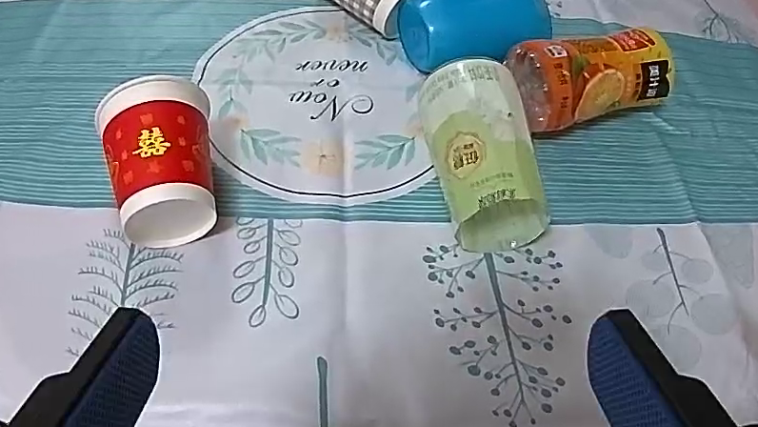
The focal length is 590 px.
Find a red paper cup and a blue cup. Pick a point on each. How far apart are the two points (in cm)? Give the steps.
Red paper cup: pixel (155, 133), depth ≈ 29.8 cm
Blue cup: pixel (483, 17), depth ≈ 40.7 cm
Difference across the image ≈ 21.5 cm
Depth difference = 40.7 − 29.8 = 10.9 cm
Straight-line distance = √(difference across the image² + depth difference²) = √(21.5² + 10.9²) = 24.1 cm
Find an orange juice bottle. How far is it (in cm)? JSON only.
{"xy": [578, 77], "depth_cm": 36.7}
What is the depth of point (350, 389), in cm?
27.7
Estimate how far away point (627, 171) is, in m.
0.391
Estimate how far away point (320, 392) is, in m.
0.275
